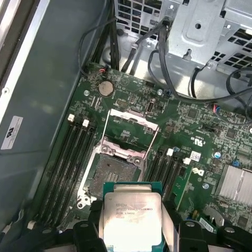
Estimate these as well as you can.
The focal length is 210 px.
Prompt: Depth reading at the point at (179, 29)?
Response: About 21.0 centimetres.

Prompt: From this vantage point, how far off is the point at (4, 28)?
Response: About 32.2 centimetres.

Prompt: When you look at this picture and think about how far things are from the camera, which would you say is nearer, the point at (66, 65) or the point at (15, 71)?
Response: The point at (15, 71).

Prompt: For this photo, is the point at (194, 69) or the point at (214, 17) closer to the camera?
Response: The point at (214, 17).

Prompt: Estimate depth: the point at (18, 171).
Response: About 21.4 centimetres.

Prompt: In the actual world, the point at (194, 69) is how far from the point at (179, 29)?
Response: About 10.6 centimetres.

